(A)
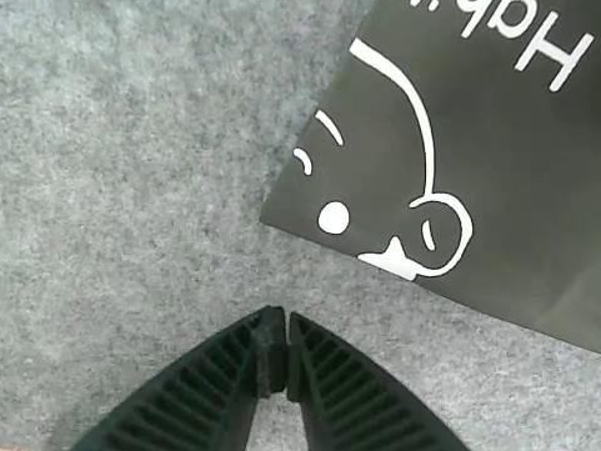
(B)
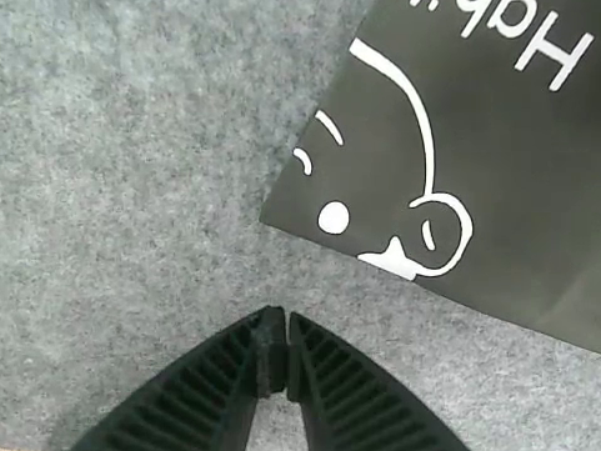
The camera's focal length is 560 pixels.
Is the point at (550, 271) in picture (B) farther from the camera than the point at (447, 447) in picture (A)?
yes
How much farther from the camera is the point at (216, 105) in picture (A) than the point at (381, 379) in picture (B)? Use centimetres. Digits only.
8.4
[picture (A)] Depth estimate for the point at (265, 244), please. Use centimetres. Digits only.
20.8
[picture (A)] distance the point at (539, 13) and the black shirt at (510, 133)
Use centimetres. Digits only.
3.6
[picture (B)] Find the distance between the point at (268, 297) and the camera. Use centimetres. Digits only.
21.5
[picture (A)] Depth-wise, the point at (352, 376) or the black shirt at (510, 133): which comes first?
point at (352, 376)
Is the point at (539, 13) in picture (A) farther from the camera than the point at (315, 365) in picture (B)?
yes
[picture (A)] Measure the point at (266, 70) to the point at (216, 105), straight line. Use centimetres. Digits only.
2.0
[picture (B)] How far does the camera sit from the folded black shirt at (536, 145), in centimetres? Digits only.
18.1
